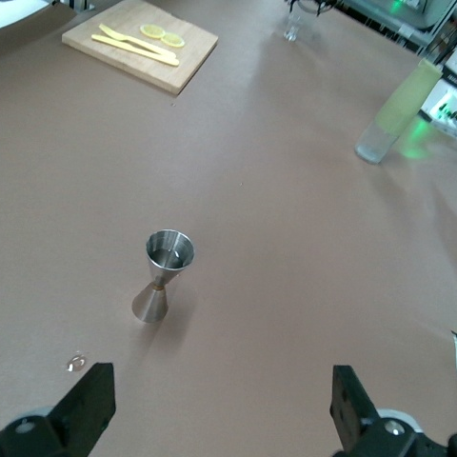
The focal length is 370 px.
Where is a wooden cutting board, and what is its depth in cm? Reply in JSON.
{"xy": [129, 14], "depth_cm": 85.5}
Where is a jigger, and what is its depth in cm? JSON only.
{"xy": [169, 249], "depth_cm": 36.8}
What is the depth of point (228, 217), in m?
0.577
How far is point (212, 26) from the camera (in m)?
1.045
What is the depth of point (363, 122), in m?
1.002
